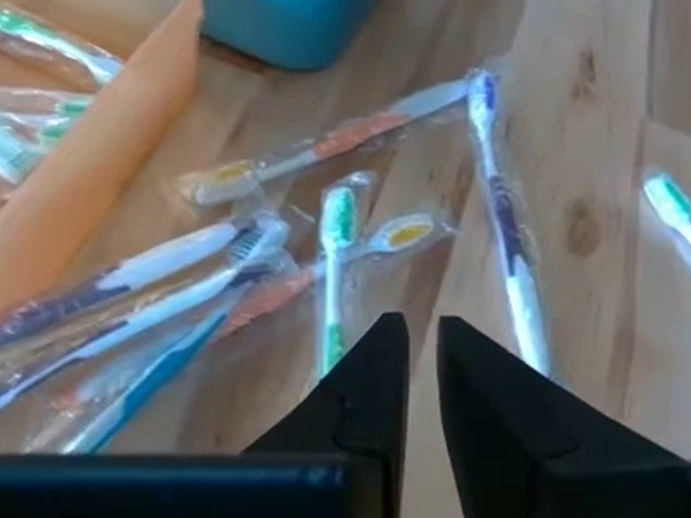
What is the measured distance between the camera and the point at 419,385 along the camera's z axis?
0.25m

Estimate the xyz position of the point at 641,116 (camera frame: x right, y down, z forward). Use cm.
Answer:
(18.6, -8.9, 34.1)

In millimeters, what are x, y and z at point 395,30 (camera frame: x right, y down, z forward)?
(32, -145, 351)

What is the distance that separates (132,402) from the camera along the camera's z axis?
224 millimetres

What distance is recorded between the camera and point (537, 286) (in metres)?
0.28

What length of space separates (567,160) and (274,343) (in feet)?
0.65

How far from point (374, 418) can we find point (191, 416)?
0.610ft

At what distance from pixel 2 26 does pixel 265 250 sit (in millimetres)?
192

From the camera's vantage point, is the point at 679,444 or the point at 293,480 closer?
the point at 293,480

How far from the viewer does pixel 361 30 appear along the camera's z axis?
1.138ft

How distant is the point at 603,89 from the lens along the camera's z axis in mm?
349

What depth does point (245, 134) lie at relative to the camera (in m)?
0.30

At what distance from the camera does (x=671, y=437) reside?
250mm

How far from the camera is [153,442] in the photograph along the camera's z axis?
0.23 metres

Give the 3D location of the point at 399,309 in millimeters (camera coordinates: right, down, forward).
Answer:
(26, 24, 265)

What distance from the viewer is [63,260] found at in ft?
0.82

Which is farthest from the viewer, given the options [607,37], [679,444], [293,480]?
[607,37]

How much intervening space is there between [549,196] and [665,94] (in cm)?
13.0

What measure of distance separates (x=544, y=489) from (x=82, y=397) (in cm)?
21.3

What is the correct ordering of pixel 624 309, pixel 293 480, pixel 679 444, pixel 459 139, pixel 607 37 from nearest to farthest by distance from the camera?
1. pixel 293 480
2. pixel 679 444
3. pixel 624 309
4. pixel 459 139
5. pixel 607 37

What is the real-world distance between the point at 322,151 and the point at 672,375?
20.8 cm

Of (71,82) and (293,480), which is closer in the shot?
(293,480)
